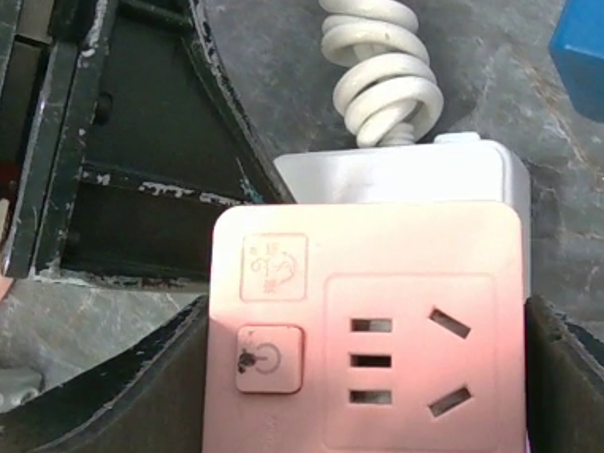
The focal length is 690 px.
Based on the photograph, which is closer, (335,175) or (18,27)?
(18,27)

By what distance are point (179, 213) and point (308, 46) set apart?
104 millimetres

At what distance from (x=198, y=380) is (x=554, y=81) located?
0.14m

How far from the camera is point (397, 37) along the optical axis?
0.21 metres

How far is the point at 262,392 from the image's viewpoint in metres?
0.13

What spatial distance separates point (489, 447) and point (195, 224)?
0.09m

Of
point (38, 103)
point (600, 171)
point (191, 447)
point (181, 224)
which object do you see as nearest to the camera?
point (191, 447)

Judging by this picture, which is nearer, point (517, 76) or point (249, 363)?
point (249, 363)

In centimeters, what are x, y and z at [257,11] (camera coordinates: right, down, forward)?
(-1.6, -8.1, 26.2)

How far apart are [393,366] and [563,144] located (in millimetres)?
113

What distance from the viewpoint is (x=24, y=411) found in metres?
0.09

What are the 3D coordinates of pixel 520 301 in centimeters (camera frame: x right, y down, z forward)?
(3.9, 1.3, 11.7)

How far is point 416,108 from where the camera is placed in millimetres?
210

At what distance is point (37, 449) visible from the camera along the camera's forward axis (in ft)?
0.24

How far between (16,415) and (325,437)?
0.05 meters

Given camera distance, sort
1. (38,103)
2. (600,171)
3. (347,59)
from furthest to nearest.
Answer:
1. (347,59)
2. (600,171)
3. (38,103)

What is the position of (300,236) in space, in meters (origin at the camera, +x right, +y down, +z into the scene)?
(0.000, 0.002, 0.129)

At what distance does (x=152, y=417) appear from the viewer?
100 millimetres

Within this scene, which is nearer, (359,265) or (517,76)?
(359,265)

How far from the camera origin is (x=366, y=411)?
12.1 centimetres

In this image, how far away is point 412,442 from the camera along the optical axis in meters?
0.12

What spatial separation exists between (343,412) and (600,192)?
11.6 centimetres

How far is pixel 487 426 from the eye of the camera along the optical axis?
11.6 centimetres
